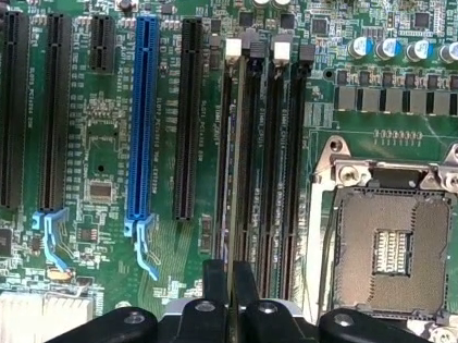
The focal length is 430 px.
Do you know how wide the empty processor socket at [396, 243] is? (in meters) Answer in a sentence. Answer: The width of the empty processor socket at [396, 243] is 0.049 m.
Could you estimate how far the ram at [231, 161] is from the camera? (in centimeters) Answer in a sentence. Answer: From the viewpoint of this photo, the ram at [231, 161] is 19.7 cm away.
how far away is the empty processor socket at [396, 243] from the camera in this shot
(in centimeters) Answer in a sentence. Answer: The empty processor socket at [396, 243] appears at a camera distance of 19.4 cm.
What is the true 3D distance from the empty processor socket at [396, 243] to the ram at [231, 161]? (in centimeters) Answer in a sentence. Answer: The distance separating the empty processor socket at [396, 243] and the ram at [231, 161] is roughly 8.4 cm.
